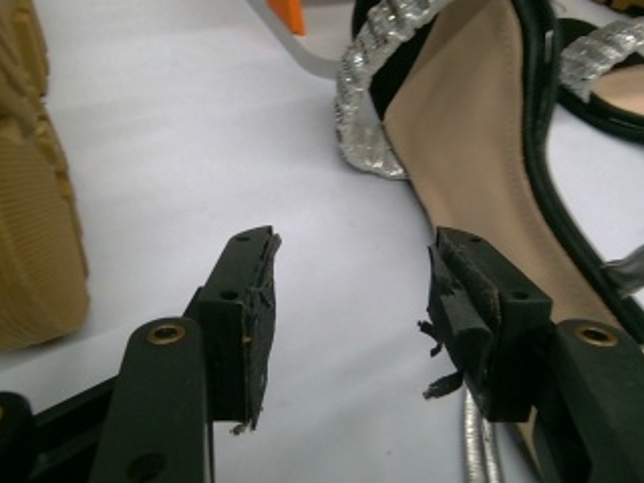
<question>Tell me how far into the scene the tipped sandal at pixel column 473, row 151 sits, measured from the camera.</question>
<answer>The camera is 16.9 centimeters from the tipped sandal at pixel column 473, row 151.</answer>
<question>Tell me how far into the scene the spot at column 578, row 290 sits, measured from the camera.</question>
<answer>The camera is 12.4 centimeters from the spot at column 578, row 290.</answer>
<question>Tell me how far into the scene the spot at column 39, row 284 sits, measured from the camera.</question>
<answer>The camera is 10.2 centimeters from the spot at column 39, row 284.</answer>
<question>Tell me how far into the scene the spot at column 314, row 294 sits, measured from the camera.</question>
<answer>The camera is 17.0 centimeters from the spot at column 314, row 294.</answer>
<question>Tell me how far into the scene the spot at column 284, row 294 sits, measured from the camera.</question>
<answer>The camera is 16.8 centimeters from the spot at column 284, row 294.</answer>
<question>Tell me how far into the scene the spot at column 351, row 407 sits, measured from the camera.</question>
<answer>The camera is 14.7 centimeters from the spot at column 351, row 407.</answer>
